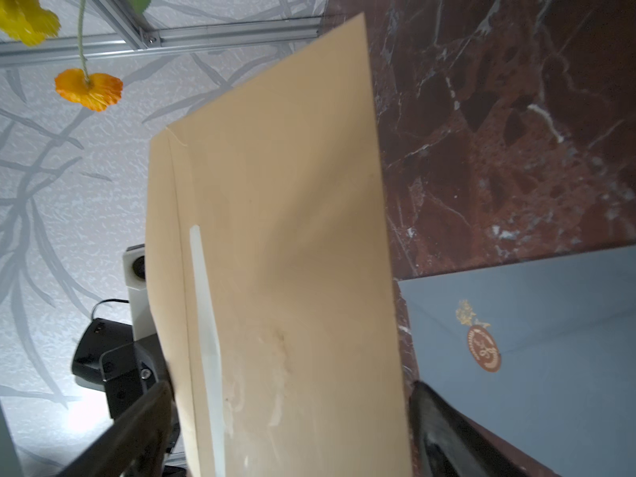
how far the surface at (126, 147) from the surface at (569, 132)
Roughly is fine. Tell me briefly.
Straight line: 75 cm.
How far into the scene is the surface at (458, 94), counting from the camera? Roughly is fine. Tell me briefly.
Around 21 cm.
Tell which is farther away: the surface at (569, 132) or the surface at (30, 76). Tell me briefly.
It would be the surface at (30, 76).
